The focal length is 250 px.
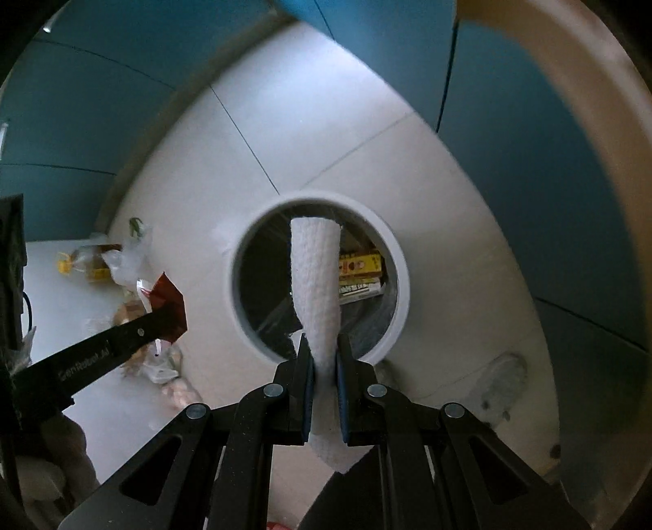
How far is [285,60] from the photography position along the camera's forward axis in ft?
1.75

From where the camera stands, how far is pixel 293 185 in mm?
569

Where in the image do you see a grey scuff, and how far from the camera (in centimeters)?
(501, 383), 45.0 centimeters

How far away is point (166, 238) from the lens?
2.424 ft

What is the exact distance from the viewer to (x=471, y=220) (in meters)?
0.45

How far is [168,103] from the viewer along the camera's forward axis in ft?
1.92

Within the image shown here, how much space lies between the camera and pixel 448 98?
239 millimetres

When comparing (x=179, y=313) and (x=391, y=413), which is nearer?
(x=391, y=413)

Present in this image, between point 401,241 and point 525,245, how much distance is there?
262 mm

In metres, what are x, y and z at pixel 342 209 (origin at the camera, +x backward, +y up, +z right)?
(-0.296, 0.080, 0.022)

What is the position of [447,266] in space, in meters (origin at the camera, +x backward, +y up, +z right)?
(-0.479, 0.021, 0.257)

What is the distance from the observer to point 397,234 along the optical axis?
50.7 cm

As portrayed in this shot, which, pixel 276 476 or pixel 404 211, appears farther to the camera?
pixel 276 476

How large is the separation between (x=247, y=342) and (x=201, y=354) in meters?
0.52

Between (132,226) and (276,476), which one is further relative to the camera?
(132,226)

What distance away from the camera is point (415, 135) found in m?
0.47

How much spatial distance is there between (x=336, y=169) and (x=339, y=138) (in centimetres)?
7.9

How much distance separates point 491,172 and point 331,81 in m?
0.48

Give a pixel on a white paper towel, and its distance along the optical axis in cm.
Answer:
[316, 269], 10.9 cm

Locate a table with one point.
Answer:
(628,136)
